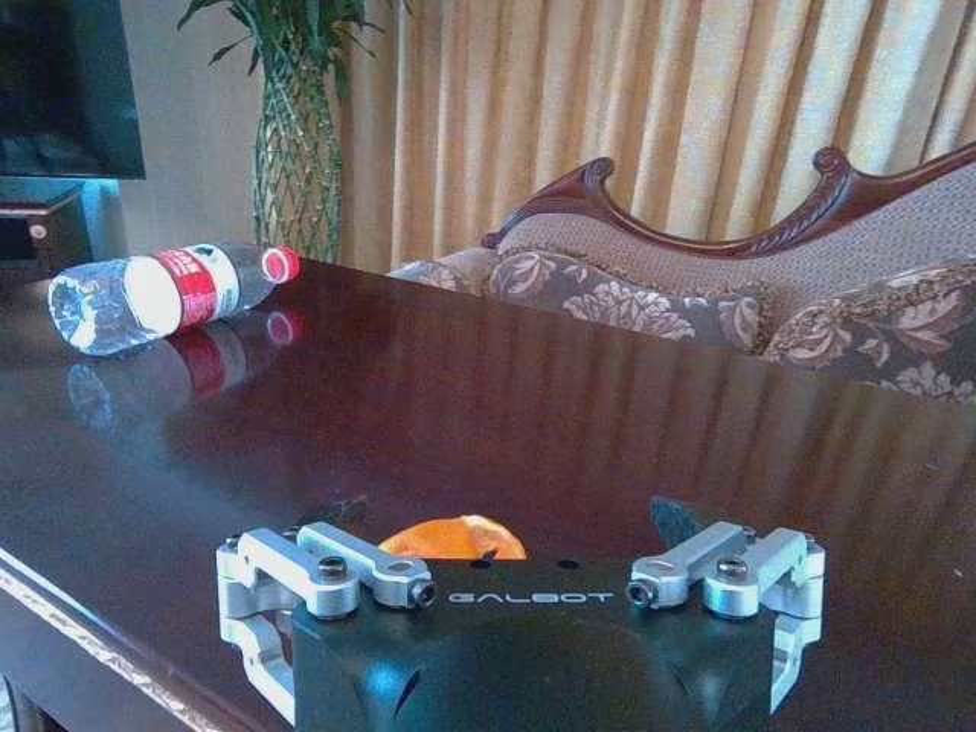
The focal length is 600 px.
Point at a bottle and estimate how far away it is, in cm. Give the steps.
Position in the image: (168, 295)
Opposite edges: (51, 319), (301, 269)
Span in pixels = sqrt((301 - 51)^2 + (319 - 269)^2) = 255 px
Actual span ≈ 20.4 cm
Distance from the camera = focal length * actual span / span in pixels = 600 * 20.4 / 255 = 48.0 cm
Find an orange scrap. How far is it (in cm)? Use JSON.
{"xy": [452, 539], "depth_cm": 23.2}
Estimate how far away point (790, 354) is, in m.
1.271
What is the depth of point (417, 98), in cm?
242.6
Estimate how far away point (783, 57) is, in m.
1.807
